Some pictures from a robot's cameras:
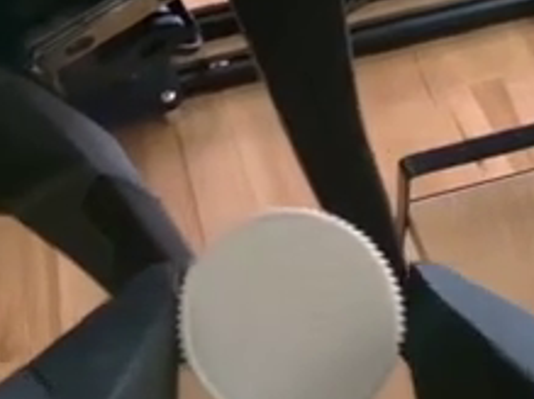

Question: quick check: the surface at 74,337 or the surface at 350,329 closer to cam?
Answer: The surface at 74,337.

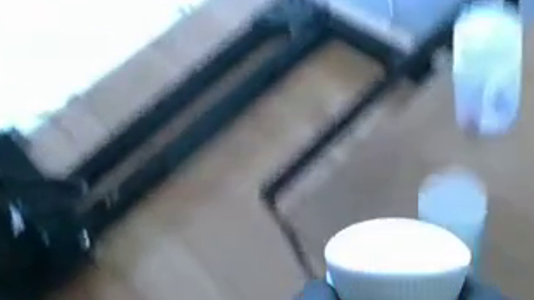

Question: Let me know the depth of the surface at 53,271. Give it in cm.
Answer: 49.2 cm.

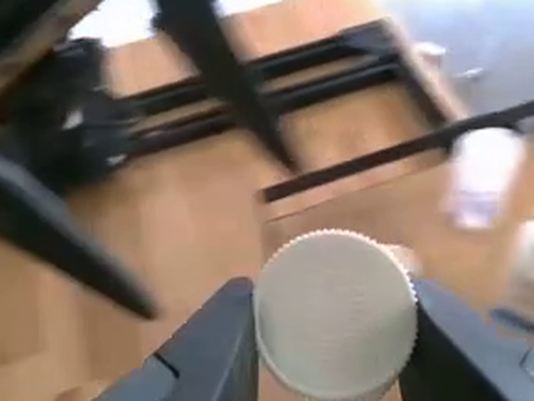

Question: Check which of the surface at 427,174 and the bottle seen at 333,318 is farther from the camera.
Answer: The surface at 427,174.

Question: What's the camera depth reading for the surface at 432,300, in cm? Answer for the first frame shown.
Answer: 9.6 cm.

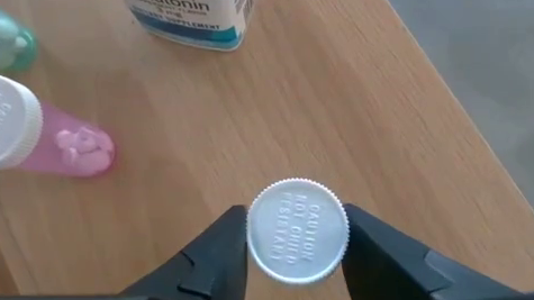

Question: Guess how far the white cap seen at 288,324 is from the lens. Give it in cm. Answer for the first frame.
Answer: 10.0 cm.

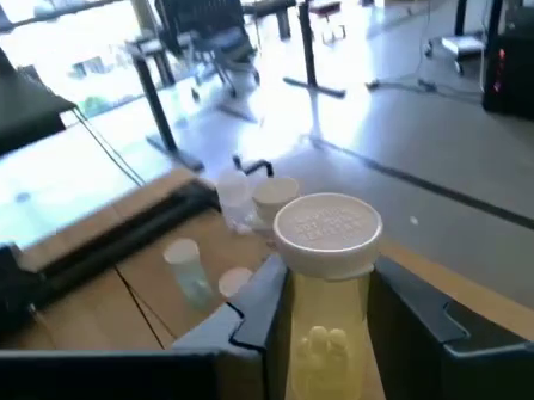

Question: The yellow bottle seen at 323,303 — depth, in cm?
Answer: 9.0 cm.

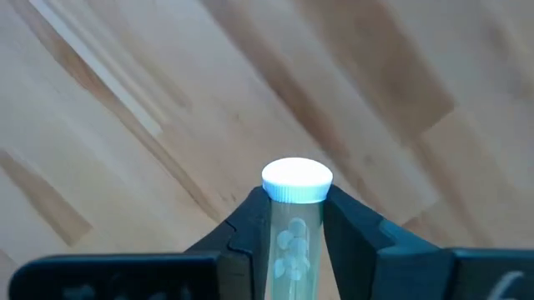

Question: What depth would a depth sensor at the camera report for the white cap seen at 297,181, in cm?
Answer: 9.5 cm.

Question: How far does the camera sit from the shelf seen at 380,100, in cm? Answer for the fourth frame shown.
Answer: 16.0 cm.

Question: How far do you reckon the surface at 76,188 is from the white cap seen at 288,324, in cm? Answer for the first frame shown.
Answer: 6.8 cm.

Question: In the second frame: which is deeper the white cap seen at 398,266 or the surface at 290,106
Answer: The surface at 290,106.

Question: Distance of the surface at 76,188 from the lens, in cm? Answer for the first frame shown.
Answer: 15.2 cm.

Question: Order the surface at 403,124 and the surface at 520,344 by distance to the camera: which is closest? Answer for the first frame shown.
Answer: The surface at 520,344.

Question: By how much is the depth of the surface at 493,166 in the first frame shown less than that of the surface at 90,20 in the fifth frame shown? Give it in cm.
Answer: 284.9 cm.

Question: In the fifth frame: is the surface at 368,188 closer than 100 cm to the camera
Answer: No.

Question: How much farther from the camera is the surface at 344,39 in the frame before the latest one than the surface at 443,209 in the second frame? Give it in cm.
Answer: 384.7 cm.

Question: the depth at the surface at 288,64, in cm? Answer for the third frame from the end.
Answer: 16.2 cm.

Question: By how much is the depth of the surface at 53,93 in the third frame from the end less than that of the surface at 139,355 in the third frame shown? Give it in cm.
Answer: 33.0 cm.

